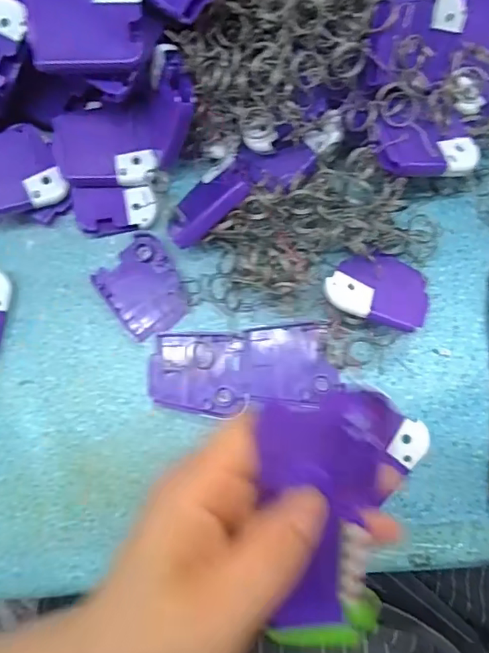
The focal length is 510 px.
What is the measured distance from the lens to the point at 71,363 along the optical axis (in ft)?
1.098

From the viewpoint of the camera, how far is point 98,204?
0.323m

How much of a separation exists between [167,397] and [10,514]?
0.399ft

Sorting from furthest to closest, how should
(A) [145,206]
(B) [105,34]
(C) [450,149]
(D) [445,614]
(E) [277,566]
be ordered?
(D) [445,614], (A) [145,206], (C) [450,149], (B) [105,34], (E) [277,566]

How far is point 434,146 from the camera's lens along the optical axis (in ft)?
0.935

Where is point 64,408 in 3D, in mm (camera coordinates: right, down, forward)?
(-117, 52, 331)

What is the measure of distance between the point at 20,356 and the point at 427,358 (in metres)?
0.263

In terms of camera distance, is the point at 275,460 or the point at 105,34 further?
the point at 105,34

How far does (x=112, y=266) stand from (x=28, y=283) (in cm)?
5.9

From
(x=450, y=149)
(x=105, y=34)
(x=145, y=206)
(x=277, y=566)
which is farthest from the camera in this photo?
(x=145, y=206)

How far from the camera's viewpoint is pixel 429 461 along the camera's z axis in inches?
12.46

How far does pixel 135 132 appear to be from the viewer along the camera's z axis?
322mm

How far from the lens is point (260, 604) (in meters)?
0.185

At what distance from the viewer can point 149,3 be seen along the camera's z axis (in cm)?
25.9

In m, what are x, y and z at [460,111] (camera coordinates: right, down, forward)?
(0.130, -0.130, 0.302)

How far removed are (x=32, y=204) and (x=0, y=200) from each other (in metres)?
0.020

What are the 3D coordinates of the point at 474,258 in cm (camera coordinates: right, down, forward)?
(14.7, -4.4, 32.8)

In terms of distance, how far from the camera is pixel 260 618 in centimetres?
18.4

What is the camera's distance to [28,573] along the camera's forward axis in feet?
1.048

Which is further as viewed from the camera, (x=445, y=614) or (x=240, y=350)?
(x=445, y=614)

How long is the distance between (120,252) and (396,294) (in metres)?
0.179

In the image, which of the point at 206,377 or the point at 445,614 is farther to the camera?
the point at 445,614

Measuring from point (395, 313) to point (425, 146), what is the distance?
9.6cm
